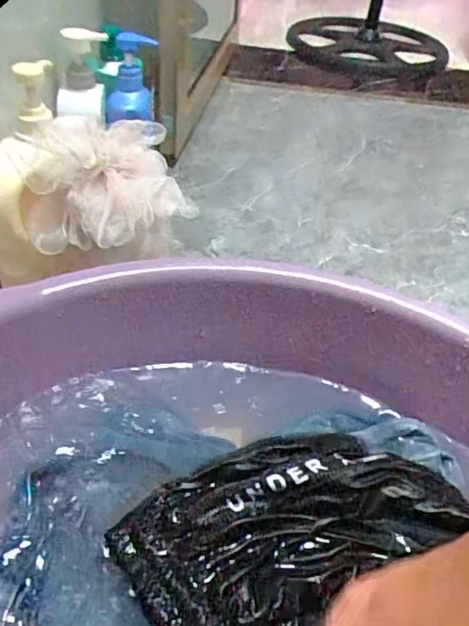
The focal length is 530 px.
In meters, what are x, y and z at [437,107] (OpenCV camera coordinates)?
(0.534, -0.541, 1.418)

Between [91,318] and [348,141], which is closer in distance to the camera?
[91,318]

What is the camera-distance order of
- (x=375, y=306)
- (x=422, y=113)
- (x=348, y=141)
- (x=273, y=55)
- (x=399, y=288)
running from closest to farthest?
(x=375, y=306) < (x=399, y=288) < (x=348, y=141) < (x=422, y=113) < (x=273, y=55)

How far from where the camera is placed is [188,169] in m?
1.04

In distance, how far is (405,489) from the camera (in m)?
0.38

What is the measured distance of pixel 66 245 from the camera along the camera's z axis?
0.54 meters

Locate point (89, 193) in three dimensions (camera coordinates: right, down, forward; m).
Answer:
(-0.141, -0.116, 0.516)

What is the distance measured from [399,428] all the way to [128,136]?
0.39m

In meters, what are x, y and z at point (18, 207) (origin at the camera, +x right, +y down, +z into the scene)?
(-0.215, -0.104, 0.528)

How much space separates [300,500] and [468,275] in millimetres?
593

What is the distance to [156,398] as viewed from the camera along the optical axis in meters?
0.45

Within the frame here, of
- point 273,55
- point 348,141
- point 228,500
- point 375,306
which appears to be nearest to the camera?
point 228,500

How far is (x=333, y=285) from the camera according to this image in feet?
1.47

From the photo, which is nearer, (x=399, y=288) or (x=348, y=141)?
(x=399, y=288)

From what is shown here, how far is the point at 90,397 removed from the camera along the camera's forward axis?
436 mm

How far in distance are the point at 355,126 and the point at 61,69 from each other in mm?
771

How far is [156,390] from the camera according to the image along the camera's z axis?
0.45 metres

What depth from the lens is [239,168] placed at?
3.524ft

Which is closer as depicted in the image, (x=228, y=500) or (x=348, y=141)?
(x=228, y=500)

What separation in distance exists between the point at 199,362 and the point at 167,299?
0.226 ft

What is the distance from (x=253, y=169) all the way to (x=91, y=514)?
33.34 inches

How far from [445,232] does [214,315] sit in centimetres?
60.2

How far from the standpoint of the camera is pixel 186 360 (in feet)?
1.57
